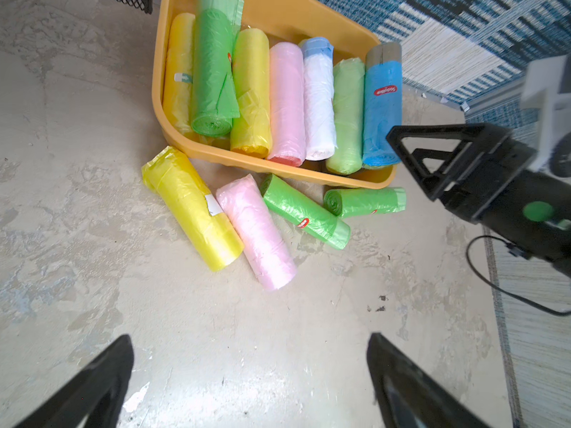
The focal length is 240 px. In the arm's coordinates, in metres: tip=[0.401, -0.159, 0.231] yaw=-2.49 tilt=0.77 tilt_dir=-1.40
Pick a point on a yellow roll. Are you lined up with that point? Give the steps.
Yellow roll: pixel (168, 173)
Going straight down, the gripper lands at: (179, 288)
Error right in the image: about -0.023 m
Error up in the image: about 0.115 m
Image right, in the arm's axes = (cos(yaw), sin(yaw)) = (cos(-2.49), sin(-2.49)) = (-0.795, -0.606)
Image up, in the arm's axes = (-sin(yaw), cos(yaw)) = (0.606, -0.795)
Move = error right * image right + error up * image up = -0.023 * (-0.795, -0.606) + 0.115 * (0.606, -0.795) = (0.088, -0.077) m
Target = tip + move = (0.401, -0.159) + (0.088, -0.077) = (0.489, -0.236) m
Length of the move = sqrt(0.088^2 + (-0.077)^2) = 0.117 m
Lined up (within 0.02 m)? 0.117 >= 0.02, so no
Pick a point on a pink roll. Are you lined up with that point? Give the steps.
Pink roll: pixel (238, 197)
Going straight down, the gripper lands at: (179, 288)
Error right in the image: about 0.055 m
Error up in the image: about 0.098 m
Image right, in the arm's axes = (cos(yaw), sin(yaw)) = (cos(-2.49), sin(-2.49)) = (-0.795, -0.606)
Image up, in the arm's axes = (-sin(yaw), cos(yaw)) = (0.606, -0.795)
Move = error right * image right + error up * image up = 0.055 * (-0.795, -0.606) + 0.098 * (0.606, -0.795) = (0.016, -0.111) m
Target = tip + move = (0.401, -0.159) + (0.016, -0.111) = (0.417, -0.270) m
Length of the move = sqrt(0.016^2 + (-0.111)^2) = 0.112 m
Lined up (within 0.02 m)? 0.112 >= 0.02, so no
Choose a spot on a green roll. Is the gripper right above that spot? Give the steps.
Green roll: pixel (288, 202)
Going straight down, the gripper lands at: (179, 288)
Error right in the image: about 0.124 m
Error up in the image: about 0.099 m
Image right, in the arm's axes = (cos(yaw), sin(yaw)) = (cos(-2.49), sin(-2.49)) = (-0.795, -0.606)
Image up, in the arm's axes = (-sin(yaw), cos(yaw)) = (0.606, -0.795)
Move = error right * image right + error up * image up = 0.124 * (-0.795, -0.606) + 0.099 * (0.606, -0.795) = (-0.039, -0.154) m
Target = tip + move = (0.401, -0.159) + (-0.039, -0.154) = (0.362, -0.313) m
Length of the move = sqrt((-0.039)^2 + (-0.154)^2) = 0.159 m
Lined up (within 0.02 m)? 0.159 >= 0.02, so no
